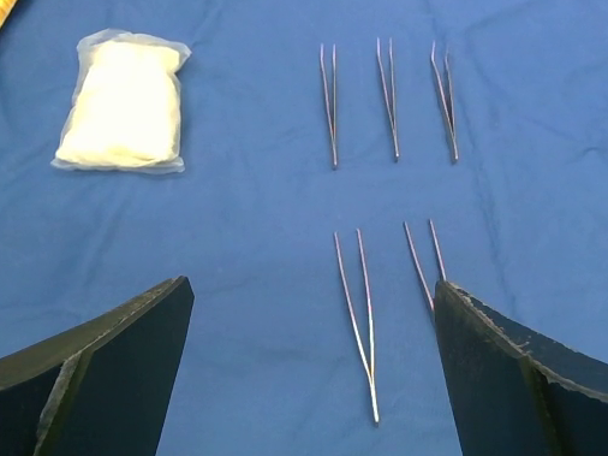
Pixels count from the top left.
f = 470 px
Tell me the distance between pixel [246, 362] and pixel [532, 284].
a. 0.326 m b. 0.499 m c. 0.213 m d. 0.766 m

c

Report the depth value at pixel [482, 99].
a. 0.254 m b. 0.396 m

b

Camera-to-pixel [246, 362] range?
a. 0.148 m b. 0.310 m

b

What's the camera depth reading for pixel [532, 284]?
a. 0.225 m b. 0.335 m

b

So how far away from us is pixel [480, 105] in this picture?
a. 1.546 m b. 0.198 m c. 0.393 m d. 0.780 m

c

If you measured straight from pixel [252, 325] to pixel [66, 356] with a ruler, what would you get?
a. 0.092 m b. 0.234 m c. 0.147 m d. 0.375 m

b

